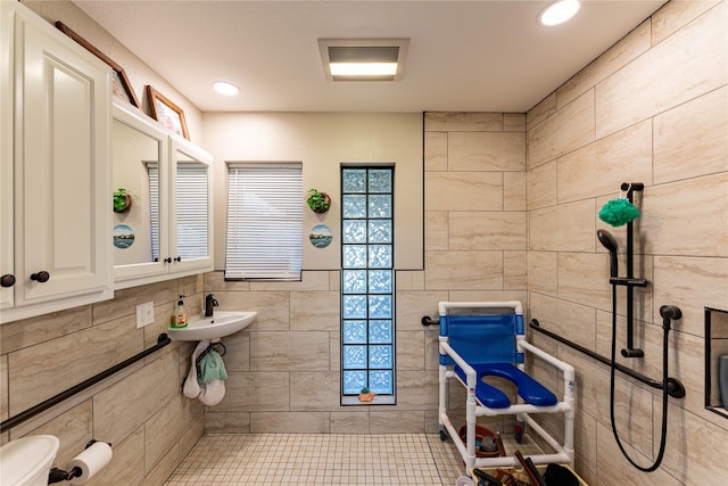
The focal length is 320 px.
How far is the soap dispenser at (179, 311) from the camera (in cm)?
196.4
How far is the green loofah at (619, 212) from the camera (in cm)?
136.8
